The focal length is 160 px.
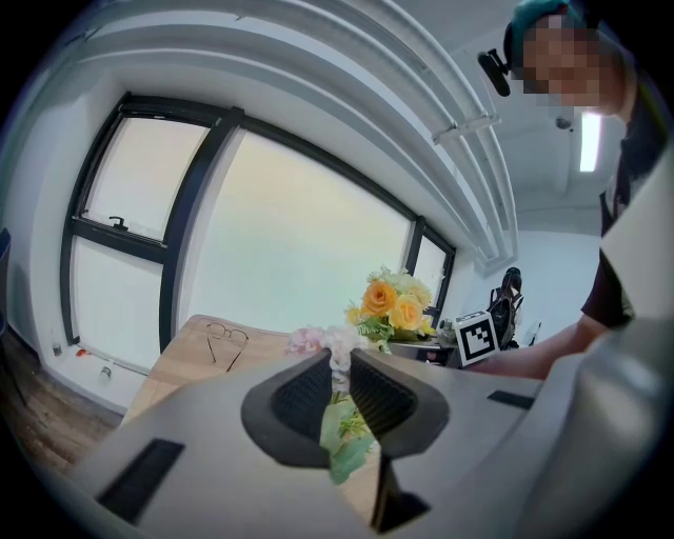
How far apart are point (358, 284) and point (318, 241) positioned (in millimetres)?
467

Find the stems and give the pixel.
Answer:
(345,425)

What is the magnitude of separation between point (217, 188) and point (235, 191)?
0.345ft

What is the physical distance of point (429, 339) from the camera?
0.252 metres

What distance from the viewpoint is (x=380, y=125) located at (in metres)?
0.759

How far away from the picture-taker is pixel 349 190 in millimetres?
1098

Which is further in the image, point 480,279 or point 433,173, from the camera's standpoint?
point 480,279

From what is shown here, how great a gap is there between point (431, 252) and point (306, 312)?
1.495 m

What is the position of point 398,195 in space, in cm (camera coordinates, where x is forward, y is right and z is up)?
(119.8, 51.3, 63.1)

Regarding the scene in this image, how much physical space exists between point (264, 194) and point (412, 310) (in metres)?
0.967

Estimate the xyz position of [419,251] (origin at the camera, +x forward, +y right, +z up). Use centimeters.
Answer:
(152.3, 85.4, 20.5)

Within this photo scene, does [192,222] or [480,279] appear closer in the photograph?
[192,222]

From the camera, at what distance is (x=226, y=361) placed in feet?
1.124

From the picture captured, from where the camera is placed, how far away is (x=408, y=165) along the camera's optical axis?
0.894m

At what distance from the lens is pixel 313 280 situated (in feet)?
3.453

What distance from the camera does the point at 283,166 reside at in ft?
2.828

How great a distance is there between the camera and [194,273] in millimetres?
709

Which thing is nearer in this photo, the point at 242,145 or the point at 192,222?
the point at 192,222
